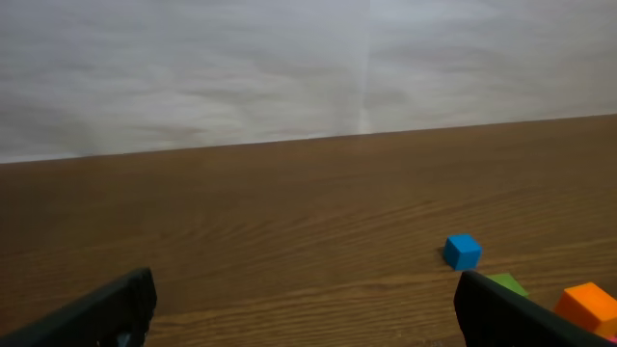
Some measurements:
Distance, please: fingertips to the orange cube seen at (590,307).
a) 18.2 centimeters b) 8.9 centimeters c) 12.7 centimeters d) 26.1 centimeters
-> d
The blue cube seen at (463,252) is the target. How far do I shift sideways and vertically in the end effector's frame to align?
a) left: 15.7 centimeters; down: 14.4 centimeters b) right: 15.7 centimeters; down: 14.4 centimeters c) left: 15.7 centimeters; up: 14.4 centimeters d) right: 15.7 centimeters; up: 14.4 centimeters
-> b
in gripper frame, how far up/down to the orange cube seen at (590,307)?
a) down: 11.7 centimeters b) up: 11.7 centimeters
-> a
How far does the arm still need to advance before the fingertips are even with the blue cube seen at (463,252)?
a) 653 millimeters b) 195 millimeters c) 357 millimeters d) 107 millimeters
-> b
